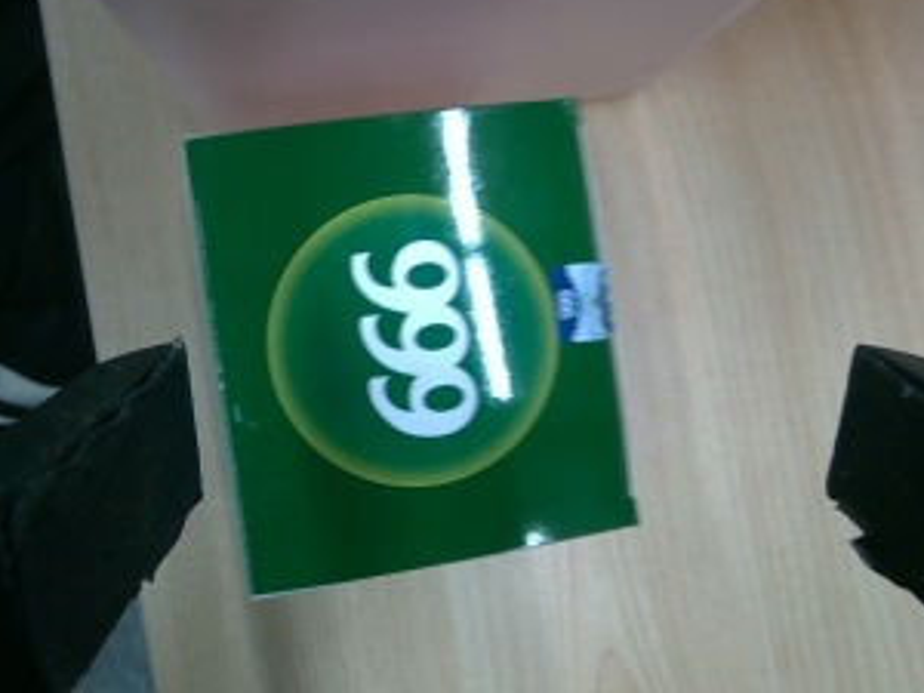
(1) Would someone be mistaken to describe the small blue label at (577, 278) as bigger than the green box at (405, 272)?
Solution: yes
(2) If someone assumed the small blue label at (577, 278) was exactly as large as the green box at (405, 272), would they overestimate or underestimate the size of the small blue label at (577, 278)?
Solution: overestimate
